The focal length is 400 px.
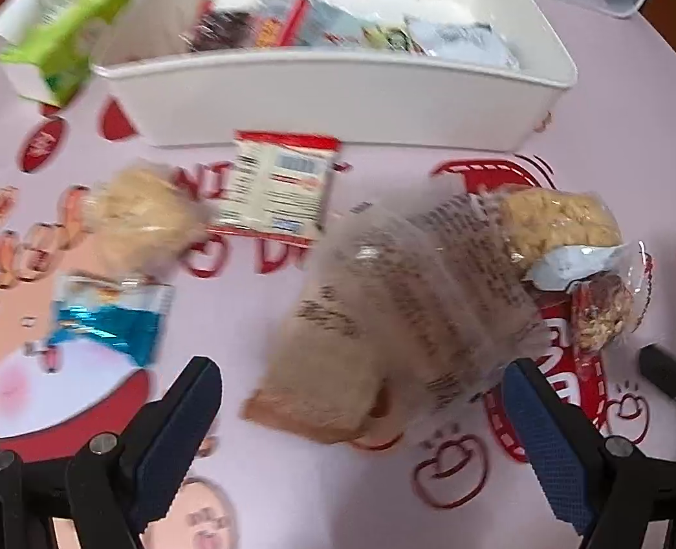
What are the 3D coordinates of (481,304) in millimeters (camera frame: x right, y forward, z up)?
(69, 182, -15)

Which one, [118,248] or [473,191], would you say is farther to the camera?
[473,191]

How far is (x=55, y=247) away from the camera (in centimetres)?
23.8

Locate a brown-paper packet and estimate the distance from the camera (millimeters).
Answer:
[392,323], 175 millimeters

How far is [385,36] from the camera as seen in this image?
298 millimetres

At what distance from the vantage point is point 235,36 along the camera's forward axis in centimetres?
24.3

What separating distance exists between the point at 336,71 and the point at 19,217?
10.81 inches

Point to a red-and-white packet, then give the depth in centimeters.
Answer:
(282,187), 24.2 centimeters

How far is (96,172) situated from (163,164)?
6.0cm

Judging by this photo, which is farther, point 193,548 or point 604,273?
point 604,273

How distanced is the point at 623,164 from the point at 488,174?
0.506ft

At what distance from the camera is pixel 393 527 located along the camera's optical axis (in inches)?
7.20

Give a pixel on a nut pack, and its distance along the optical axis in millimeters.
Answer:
[606,316], 193 millimeters

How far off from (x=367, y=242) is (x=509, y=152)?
17.2cm

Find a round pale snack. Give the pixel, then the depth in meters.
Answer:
(142, 213), 0.216 meters

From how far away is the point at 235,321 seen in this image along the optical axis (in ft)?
0.74

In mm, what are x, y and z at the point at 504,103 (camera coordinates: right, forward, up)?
(105, 221, 109)

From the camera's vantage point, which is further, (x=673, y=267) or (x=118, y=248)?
(x=673, y=267)

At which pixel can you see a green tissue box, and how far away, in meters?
(61,32), 0.248 meters

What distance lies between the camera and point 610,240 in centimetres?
21.6

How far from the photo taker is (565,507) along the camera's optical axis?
6.5cm

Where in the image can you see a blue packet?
(110, 316)

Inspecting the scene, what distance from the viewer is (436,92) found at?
218 mm
